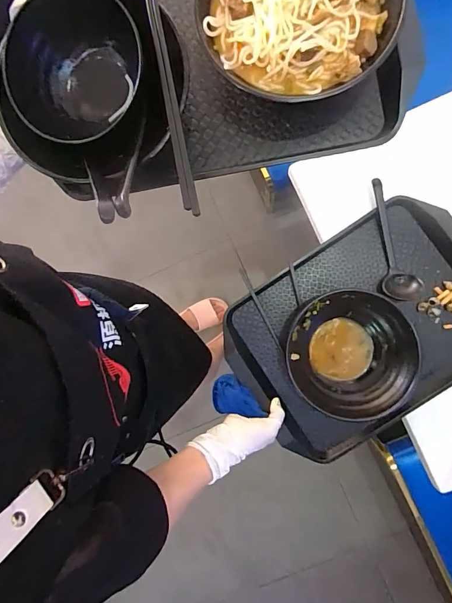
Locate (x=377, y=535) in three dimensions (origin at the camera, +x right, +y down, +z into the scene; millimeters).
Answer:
(523, 798, 1292)

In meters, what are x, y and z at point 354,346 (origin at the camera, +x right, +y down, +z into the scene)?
(0.209, 0.071, 0.588)

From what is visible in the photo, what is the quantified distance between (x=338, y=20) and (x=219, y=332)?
114.6 centimetres

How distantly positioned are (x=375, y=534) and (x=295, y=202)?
3.874ft

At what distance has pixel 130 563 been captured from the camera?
159.3 centimetres

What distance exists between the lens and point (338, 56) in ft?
1.06

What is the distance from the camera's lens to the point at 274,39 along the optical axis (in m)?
0.31

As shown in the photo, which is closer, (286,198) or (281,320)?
(281,320)

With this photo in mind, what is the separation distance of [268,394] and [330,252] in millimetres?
262

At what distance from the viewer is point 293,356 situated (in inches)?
22.11

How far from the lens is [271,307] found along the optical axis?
24.40 inches

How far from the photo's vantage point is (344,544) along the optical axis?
1.32m

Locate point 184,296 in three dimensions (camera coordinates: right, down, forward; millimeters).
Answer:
(-151, -23, 1330)

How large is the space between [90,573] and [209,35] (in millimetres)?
1986

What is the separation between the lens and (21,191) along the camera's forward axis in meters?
1.29

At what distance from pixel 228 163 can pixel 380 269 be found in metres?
0.34

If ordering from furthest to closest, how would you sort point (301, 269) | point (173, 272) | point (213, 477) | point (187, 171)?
point (173, 272) → point (301, 269) → point (213, 477) → point (187, 171)

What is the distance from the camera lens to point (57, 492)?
0.27 meters

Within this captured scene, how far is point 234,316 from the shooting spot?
62.5cm

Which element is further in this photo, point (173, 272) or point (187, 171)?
point (173, 272)

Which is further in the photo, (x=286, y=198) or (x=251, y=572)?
(x=251, y=572)

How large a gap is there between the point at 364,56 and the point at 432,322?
0.44m

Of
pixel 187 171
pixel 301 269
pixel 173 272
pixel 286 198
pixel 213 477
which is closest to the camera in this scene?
pixel 187 171
